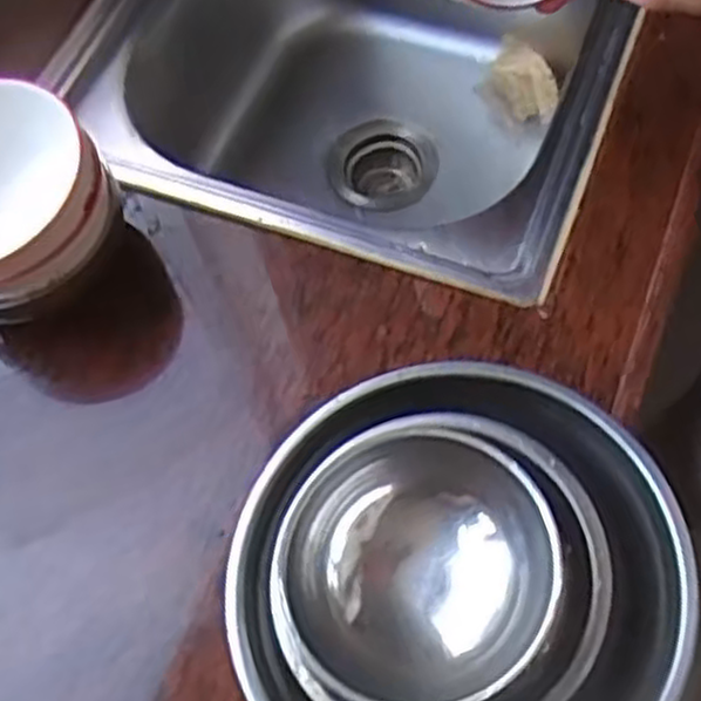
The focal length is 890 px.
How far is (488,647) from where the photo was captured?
0.373m

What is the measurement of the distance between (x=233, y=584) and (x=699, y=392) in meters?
0.533

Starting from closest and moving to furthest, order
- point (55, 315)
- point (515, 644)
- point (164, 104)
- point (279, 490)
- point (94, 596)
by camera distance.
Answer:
point (515, 644)
point (279, 490)
point (94, 596)
point (55, 315)
point (164, 104)

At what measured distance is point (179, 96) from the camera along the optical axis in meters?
0.851

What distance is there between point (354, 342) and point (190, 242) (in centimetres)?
14.2

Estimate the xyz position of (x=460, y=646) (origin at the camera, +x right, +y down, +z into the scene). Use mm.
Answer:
(47, 126, 377)

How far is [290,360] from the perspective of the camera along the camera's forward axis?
57.3cm

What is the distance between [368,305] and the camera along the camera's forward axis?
1.922 ft

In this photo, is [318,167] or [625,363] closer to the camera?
[625,363]

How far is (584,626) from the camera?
1.317 ft

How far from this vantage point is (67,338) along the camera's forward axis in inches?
23.28

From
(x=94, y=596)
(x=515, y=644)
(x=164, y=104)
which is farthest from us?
(x=164, y=104)

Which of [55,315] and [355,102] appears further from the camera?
[355,102]

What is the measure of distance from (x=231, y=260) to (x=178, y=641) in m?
0.248

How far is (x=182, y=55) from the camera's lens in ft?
2.717

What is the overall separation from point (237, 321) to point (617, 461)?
10.28 inches

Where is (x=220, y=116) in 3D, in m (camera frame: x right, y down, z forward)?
(-0.130, -0.236, 0.907)

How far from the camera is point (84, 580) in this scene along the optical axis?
53.0 centimetres

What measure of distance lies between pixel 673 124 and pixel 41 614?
1.726 ft

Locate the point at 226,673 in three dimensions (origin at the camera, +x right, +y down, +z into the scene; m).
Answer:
(-0.067, 0.176, 0.495)

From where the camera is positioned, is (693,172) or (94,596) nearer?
(94,596)

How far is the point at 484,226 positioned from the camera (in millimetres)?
635

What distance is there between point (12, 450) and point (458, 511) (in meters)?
0.301
